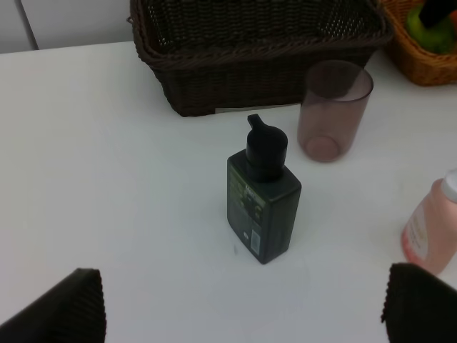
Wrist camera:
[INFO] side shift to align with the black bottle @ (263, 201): Right 2 cm
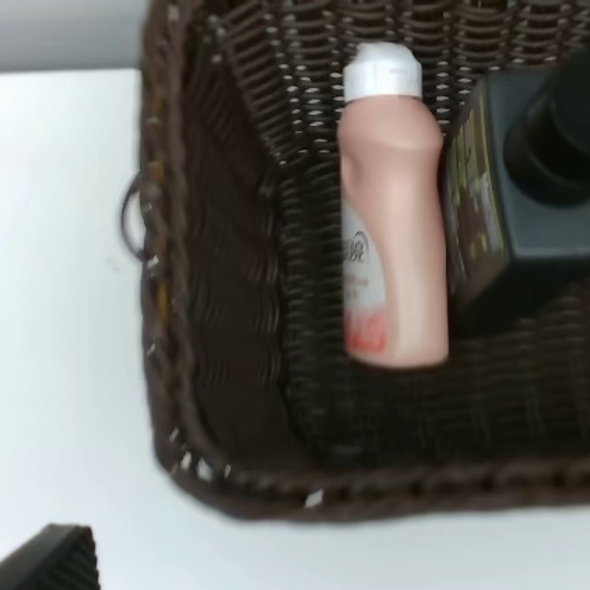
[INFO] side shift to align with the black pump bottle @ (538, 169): Right 5 cm
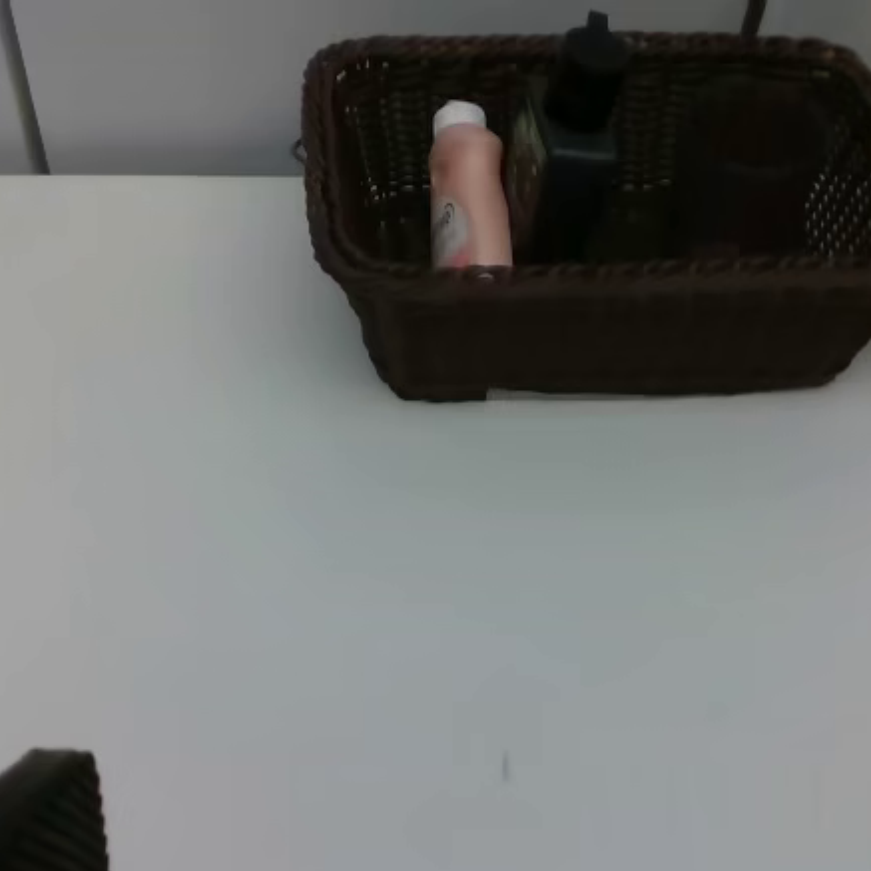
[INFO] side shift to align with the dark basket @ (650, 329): Right 8 cm
